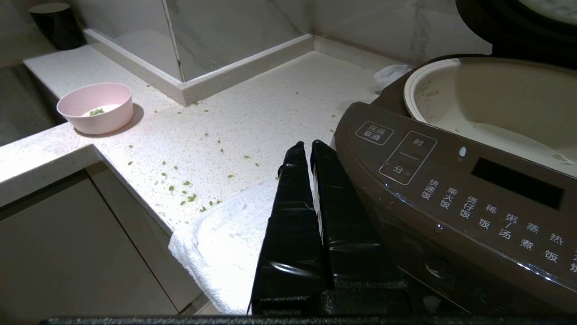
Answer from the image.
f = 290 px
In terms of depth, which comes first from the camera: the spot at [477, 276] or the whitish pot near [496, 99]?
The spot at [477, 276]
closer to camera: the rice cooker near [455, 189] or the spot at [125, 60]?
The rice cooker near [455, 189]
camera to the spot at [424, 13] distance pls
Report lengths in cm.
About 58.7 centimetres
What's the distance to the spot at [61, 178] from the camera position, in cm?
About 48.3 centimetres
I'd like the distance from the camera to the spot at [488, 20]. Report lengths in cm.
About 33.4 centimetres
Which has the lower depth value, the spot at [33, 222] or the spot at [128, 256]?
The spot at [33, 222]
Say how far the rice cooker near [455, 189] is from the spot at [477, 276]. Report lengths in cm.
About 4.4 centimetres
